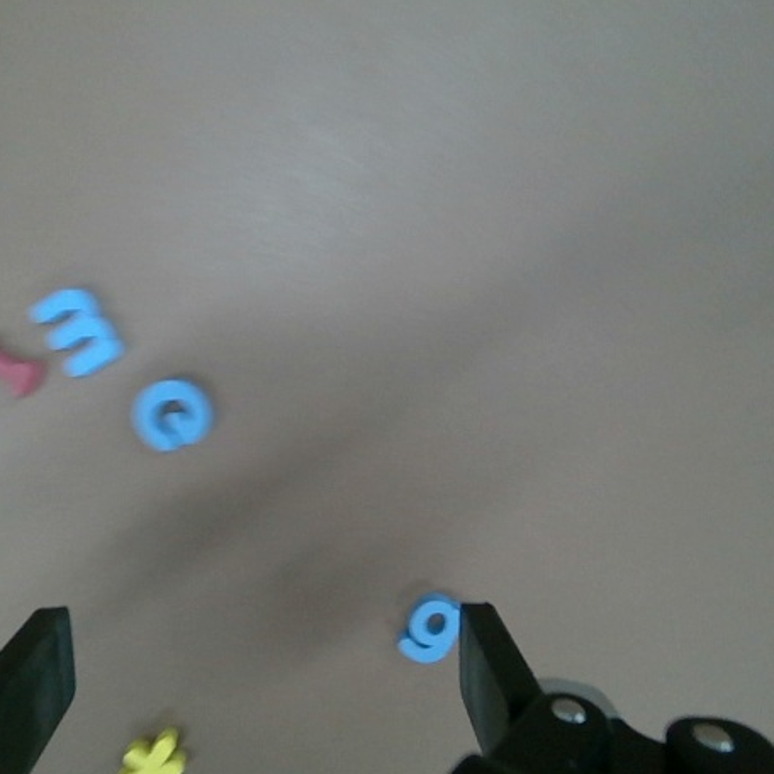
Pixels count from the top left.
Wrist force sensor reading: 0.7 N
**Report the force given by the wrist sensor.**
0.7 N

**gripper to the point at pixel (155, 756): go left or go right? Answer in a sentence.**
With respect to the fingers, the point at pixel (155, 756) is located on the left.

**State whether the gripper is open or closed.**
Open

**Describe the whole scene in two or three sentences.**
A few colourful foam-like pieces lie scattered on a plain grey-brown surface. Three are blue and look like letters or numbers, one at the left edge is pinkish red, and a yellow one is partly visible at the bottom. Black gripper parts show at the lower left and lower right.

**How far ahead of the fingertips, in the direction they point, is the point at pixel (155, 756)? No need to be exact. Answer in a sentence.**
The fingertips would draw level with the point at pixel (155, 756) after a forward move of 148 mm.

